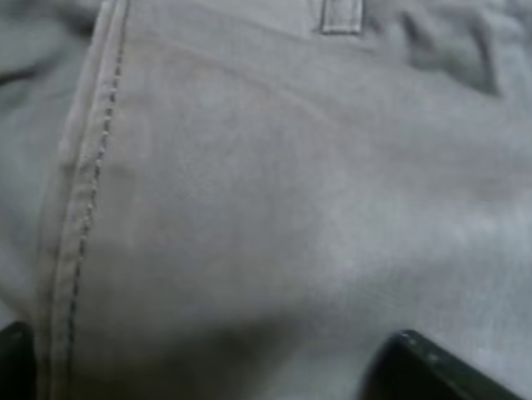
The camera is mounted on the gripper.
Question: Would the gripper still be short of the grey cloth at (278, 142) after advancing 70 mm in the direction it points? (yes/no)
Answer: no

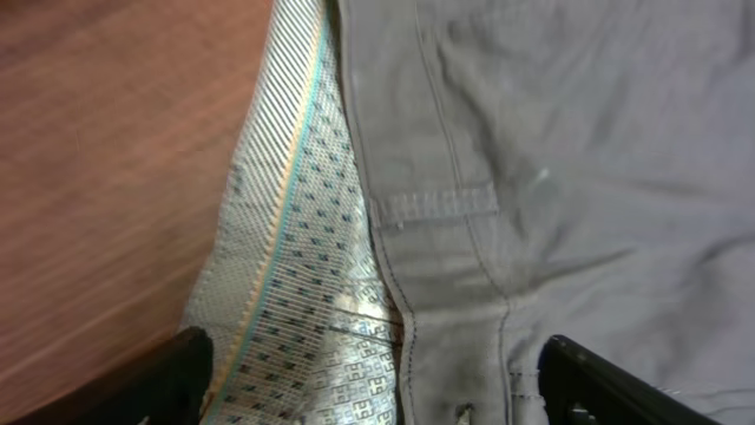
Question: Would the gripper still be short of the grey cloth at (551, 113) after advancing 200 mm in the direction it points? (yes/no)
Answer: no

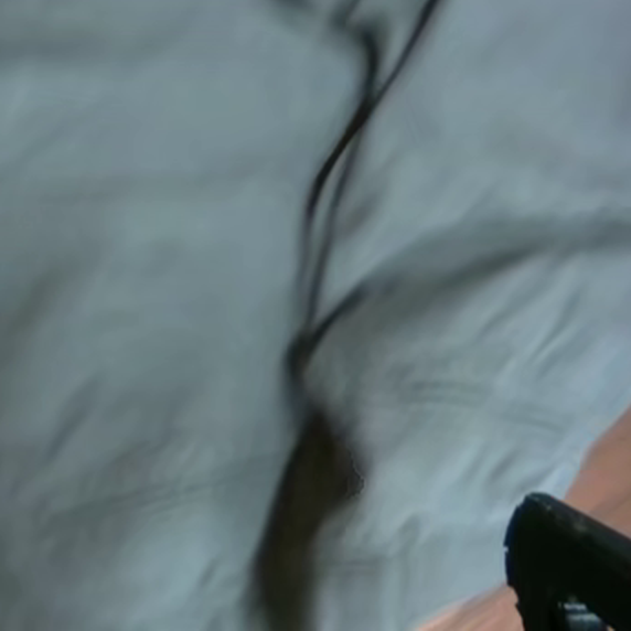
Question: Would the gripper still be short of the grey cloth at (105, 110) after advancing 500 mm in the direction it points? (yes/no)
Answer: no

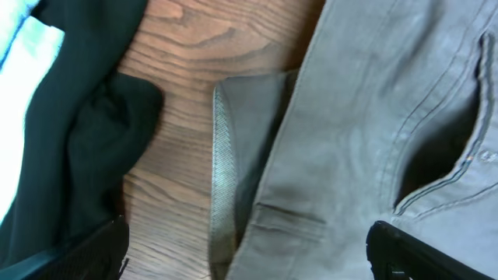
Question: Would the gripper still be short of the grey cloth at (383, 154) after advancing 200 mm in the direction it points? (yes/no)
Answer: no

